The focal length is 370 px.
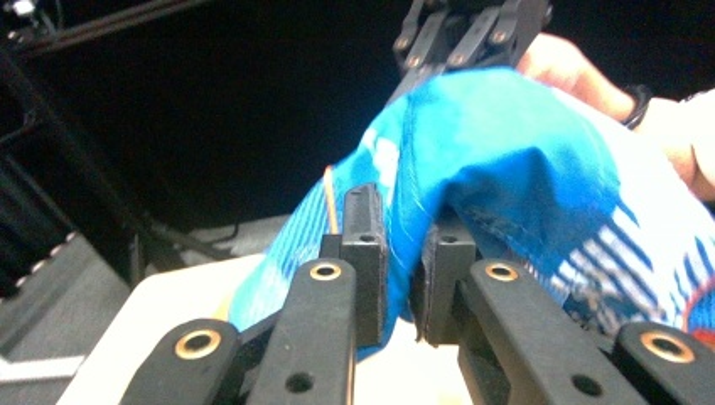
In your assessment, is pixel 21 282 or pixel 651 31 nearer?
pixel 651 31

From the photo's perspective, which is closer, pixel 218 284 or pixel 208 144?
pixel 218 284

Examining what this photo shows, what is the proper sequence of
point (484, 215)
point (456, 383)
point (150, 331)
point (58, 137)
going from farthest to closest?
point (58, 137) > point (150, 331) > point (456, 383) > point (484, 215)

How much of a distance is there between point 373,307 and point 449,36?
178mm

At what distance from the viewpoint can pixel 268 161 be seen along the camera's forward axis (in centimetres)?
142.2

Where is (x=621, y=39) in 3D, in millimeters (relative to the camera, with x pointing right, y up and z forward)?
(724, 449, 997)

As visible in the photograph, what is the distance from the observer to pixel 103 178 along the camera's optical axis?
4.154 feet

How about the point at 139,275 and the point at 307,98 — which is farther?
the point at 139,275

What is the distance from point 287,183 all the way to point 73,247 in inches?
63.40

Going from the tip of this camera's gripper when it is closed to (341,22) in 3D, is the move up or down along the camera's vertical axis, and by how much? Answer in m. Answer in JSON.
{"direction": "up", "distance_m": 0.554}

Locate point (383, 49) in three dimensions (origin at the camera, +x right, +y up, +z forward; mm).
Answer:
(82, 485, 1156)

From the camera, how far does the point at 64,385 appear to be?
1.291 m

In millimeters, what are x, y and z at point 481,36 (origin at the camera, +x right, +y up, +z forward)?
(63, 85, 186)

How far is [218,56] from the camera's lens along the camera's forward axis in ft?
3.892

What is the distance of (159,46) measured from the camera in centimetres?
117.3

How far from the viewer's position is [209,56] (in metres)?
1.187

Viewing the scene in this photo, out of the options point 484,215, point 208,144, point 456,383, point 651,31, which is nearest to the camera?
point 484,215

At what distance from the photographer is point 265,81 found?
123.1 cm

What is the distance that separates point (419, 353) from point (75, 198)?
139.6 cm

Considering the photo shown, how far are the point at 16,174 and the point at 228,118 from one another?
5.168ft

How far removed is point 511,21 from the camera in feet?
0.593

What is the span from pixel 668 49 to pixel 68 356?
2.249 metres

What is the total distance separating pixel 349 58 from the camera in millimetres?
1172

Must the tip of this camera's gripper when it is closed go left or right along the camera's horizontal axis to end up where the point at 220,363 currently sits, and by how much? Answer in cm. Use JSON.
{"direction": "left", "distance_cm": 3.0}

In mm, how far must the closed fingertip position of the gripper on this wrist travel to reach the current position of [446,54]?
138

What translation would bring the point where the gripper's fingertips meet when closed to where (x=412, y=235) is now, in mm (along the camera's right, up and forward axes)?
(3, 0, -27)

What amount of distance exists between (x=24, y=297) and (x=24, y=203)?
0.537m
